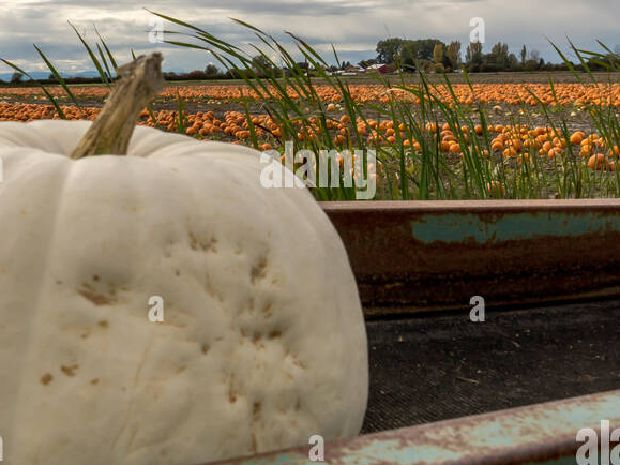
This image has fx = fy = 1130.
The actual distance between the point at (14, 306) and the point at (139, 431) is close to 0.09 m.
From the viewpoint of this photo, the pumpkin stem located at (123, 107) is 0.67 m away.
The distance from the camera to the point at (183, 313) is 0.57 m.
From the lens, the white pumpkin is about 0.55 m away.
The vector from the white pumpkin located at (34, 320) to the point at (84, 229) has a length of 0.05 m.
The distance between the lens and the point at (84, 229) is 0.56 m.
